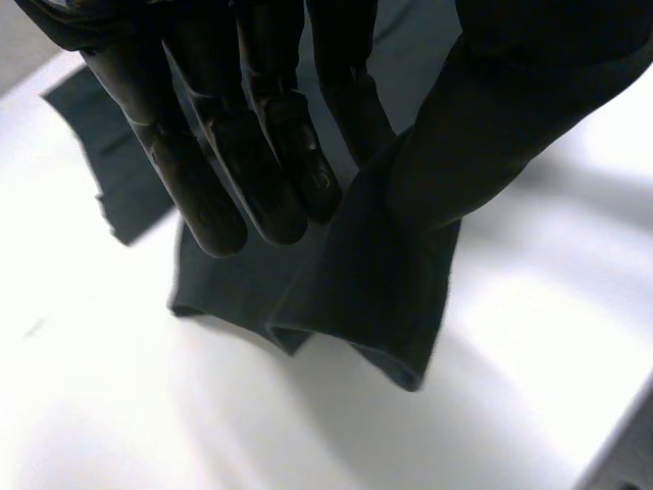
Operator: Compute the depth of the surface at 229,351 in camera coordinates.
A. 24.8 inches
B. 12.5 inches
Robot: B.
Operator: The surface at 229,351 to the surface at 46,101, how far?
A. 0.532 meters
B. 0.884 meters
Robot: A.
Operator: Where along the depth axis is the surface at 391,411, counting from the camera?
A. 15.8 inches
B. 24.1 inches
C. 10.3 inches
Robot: C.
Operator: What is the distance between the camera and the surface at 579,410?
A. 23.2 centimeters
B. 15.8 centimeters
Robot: A.
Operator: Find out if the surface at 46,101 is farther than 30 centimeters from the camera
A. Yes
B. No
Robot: A.
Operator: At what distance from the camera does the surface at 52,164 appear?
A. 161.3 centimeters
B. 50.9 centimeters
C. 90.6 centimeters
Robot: B.
